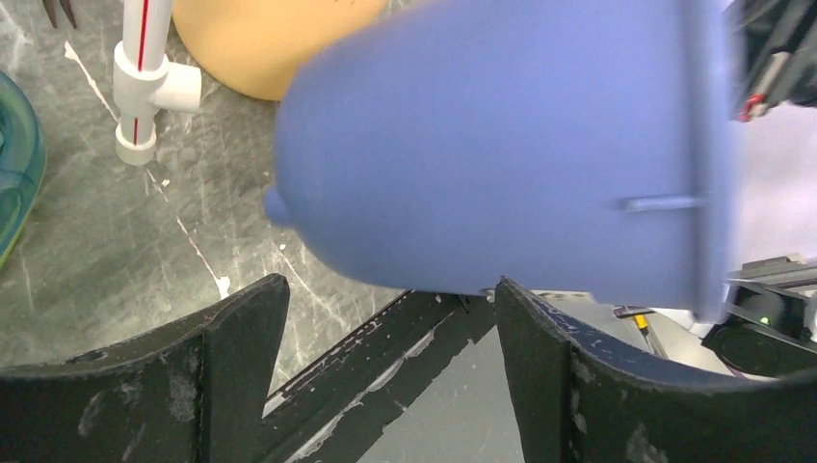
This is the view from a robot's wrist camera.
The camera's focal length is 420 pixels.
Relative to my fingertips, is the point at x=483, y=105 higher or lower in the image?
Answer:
higher
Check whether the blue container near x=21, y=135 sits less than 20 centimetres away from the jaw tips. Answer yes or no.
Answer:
no
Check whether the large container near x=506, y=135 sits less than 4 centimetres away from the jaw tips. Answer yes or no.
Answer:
no
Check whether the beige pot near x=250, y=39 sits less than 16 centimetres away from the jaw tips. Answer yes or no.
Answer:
no
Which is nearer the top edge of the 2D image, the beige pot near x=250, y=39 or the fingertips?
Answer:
the beige pot near x=250, y=39
